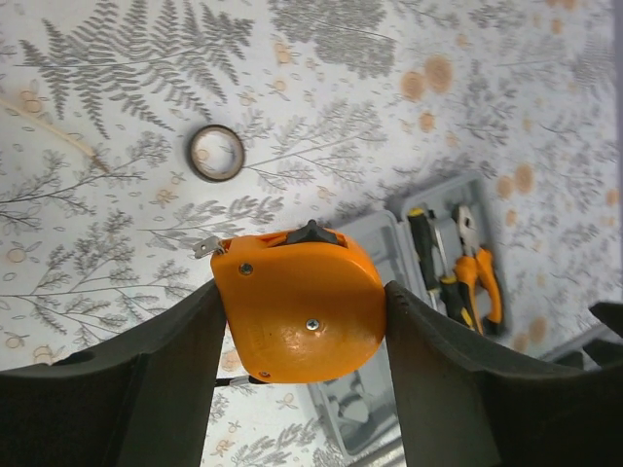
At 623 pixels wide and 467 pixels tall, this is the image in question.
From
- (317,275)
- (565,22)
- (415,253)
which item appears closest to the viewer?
(317,275)

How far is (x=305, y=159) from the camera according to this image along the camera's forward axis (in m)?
0.324

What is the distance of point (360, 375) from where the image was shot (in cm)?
34.2

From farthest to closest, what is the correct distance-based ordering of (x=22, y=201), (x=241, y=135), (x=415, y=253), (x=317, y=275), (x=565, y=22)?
1. (x=565, y=22)
2. (x=415, y=253)
3. (x=241, y=135)
4. (x=22, y=201)
5. (x=317, y=275)

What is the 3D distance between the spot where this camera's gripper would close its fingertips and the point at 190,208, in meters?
0.163

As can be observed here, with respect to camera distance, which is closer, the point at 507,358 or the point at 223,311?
the point at 507,358

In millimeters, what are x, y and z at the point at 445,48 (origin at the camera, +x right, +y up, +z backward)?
(139, 201, -396)

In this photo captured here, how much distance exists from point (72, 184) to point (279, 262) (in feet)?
0.636

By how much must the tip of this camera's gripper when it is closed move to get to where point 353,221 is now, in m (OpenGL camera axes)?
(0.038, 0.033, -0.173)

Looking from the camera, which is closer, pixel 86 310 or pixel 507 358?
pixel 507 358

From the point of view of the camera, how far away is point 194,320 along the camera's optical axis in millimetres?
104

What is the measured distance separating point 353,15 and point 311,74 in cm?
7.5

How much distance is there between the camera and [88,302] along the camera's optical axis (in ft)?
0.825

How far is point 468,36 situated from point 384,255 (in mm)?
265

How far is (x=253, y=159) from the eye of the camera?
0.302 metres

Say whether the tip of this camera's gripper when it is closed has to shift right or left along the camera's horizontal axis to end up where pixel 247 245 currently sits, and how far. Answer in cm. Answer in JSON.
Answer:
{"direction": "left", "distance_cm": 1.9}

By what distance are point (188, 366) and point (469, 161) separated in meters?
0.401

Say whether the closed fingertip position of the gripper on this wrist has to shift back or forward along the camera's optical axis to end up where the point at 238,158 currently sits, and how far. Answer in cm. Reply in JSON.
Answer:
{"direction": "forward", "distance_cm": 13.8}

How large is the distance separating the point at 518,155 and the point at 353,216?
0.257m

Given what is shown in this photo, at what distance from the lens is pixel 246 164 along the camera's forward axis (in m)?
0.300

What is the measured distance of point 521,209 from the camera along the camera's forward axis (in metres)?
0.471

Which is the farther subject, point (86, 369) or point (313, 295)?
point (313, 295)

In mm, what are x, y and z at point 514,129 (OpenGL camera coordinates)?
(244, 132, -457)

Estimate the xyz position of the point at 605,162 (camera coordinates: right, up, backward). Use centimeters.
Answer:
(44.2, 11.4, -56.6)

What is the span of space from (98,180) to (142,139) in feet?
0.133

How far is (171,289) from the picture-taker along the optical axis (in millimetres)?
277

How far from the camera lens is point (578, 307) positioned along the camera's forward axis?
54.8 cm
